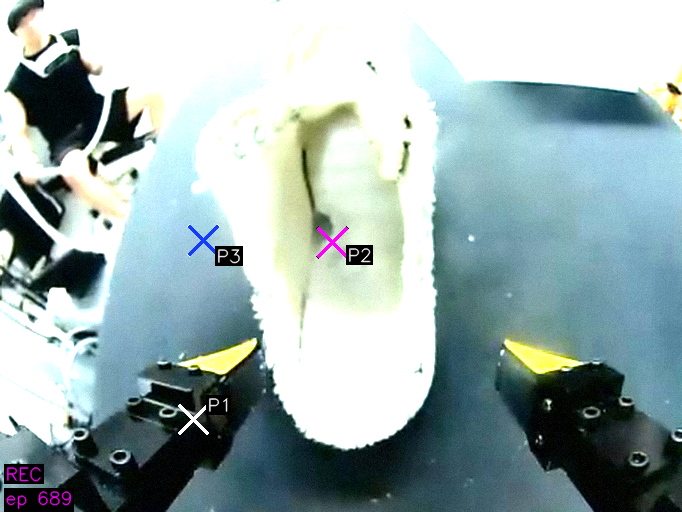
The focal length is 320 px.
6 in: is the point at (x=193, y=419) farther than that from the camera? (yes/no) No
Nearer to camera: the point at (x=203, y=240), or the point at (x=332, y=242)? point at (x=332, y=242)
